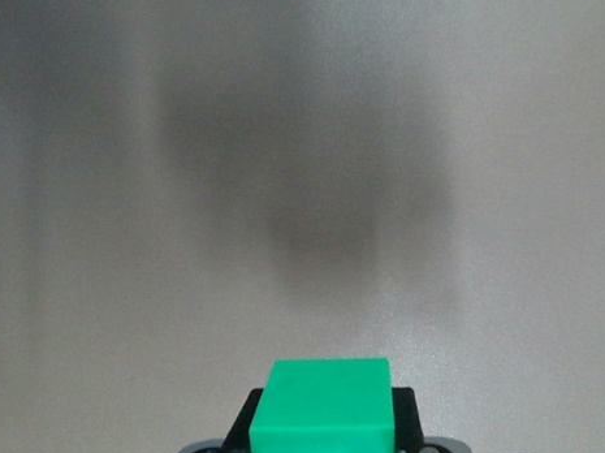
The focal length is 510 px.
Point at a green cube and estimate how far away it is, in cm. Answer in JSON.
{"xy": [331, 431], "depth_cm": 11.7}
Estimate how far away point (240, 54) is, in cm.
24.9
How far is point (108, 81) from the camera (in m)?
0.251
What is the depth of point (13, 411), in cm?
25.7
